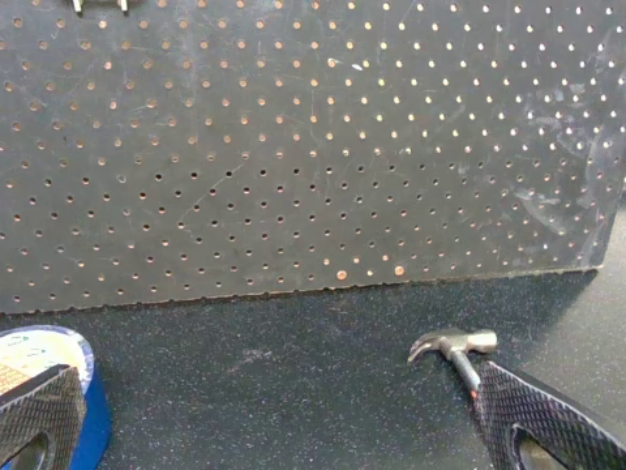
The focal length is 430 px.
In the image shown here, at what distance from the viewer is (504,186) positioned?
37.1cm

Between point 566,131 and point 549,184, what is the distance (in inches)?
1.78

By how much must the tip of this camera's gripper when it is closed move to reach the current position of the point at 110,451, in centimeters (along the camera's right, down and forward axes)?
(-10.6, 9.0, 13.1)

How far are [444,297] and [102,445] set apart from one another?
27.9 centimetres

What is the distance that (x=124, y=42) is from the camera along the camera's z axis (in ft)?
0.887

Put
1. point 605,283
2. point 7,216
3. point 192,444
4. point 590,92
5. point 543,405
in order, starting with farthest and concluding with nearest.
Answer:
point 605,283, point 590,92, point 7,216, point 192,444, point 543,405

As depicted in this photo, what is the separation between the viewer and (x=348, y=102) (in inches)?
12.46

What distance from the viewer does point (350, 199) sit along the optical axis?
13.48 inches

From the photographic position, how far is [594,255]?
420 mm

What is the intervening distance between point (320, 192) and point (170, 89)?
0.132 m

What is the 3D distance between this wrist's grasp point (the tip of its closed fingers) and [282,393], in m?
0.188

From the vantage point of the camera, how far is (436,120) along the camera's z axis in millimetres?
337

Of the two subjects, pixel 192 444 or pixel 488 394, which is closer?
pixel 488 394

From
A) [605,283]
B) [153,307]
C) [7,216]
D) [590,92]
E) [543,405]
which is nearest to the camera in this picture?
[543,405]

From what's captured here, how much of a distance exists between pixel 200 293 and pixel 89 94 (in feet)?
0.548

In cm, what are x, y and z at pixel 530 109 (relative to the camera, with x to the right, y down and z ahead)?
(17.3, -10.1, 35.4)

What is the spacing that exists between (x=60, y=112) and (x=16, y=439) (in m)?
0.266

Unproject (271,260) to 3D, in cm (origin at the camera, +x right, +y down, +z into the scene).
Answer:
(-3.4, 2.1, 34.6)

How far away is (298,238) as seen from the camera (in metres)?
0.344

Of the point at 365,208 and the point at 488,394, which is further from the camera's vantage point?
the point at 365,208

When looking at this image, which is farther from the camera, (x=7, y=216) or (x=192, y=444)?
(x=7, y=216)

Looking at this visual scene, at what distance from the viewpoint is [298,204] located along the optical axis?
33.4 centimetres

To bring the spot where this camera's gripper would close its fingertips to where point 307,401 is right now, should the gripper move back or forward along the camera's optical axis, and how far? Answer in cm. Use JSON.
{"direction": "forward", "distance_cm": 17.1}

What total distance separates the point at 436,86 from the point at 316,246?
15.2 centimetres

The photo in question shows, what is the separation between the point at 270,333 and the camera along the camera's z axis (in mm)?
321

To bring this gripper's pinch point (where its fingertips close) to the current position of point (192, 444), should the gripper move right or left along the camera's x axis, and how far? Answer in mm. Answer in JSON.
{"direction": "left", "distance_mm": 62}

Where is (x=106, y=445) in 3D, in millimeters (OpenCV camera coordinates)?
(-118, 120, 232)
